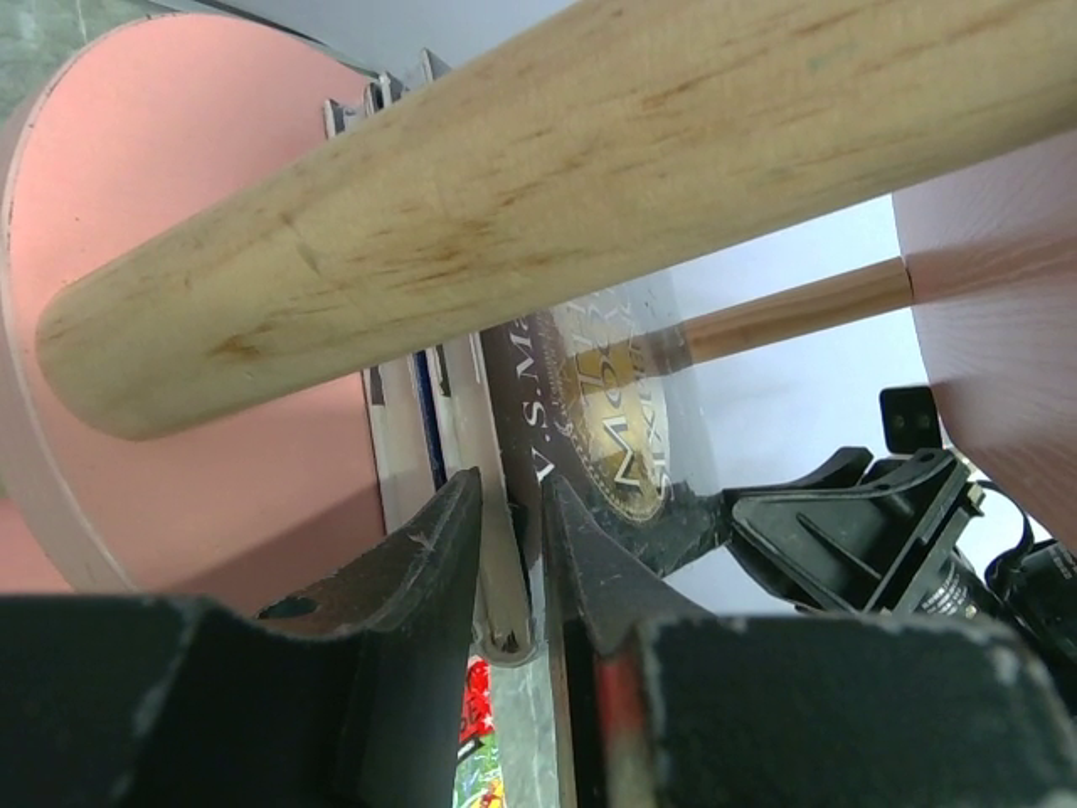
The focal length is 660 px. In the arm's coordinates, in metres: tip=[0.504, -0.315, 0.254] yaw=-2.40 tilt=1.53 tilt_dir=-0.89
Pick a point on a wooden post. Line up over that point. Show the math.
Wooden post: at (636, 135)
Where the gripper would land: (499, 489)
Error right in the picture ≈ -0.076 m (as if seen from straight overhead; perspective puts the point's pixel right of the landing spot)
Error up in the picture ≈ -0.015 m (as if seen from straight overhead; perspective puts the point's pixel above the landing spot)
Picture right, in the arm's axes = (cos(yaw), sin(yaw)) = (cos(-2.40), sin(-2.40)) = (-0.737, -0.675)
Picture up, in the arm's axes = (-sin(yaw), cos(yaw)) = (0.675, -0.737)
Move = error right × picture right + error up × picture up = -0.076 × (-0.737, -0.675) + (-0.015) × (0.675, -0.737) = (0.046, 0.062) m
New position = tip + move = (0.504, -0.315) + (0.046, 0.062) = (0.550, -0.253) m
Length of the move = √(0.046² + 0.062²) = 0.077 m
Lined up already (within 0.02 m)? 0.077 ≥ 0.02, so no
